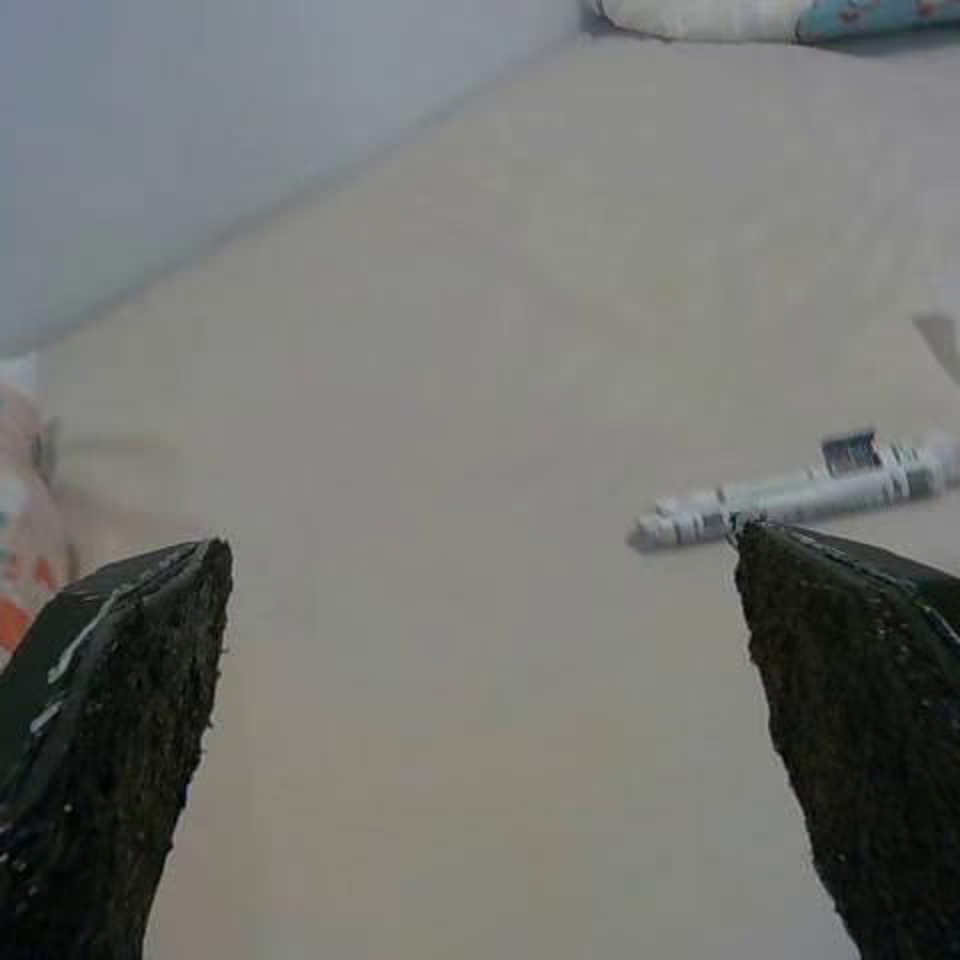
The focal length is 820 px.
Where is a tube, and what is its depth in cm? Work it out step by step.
Location: (801, 491)
Endpoints: (632, 526), (959, 448)
Apparent size = √((959 - 632)² + (526 - 448)²) = 336 px
True size ≈ 15.2 cm
Distance from the camera = focal length × true size / apparent size = 820 × 15.2 / 336 = 37.1 cm
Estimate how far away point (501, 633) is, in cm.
40.7
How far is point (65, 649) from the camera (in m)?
0.071
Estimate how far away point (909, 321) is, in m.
0.456
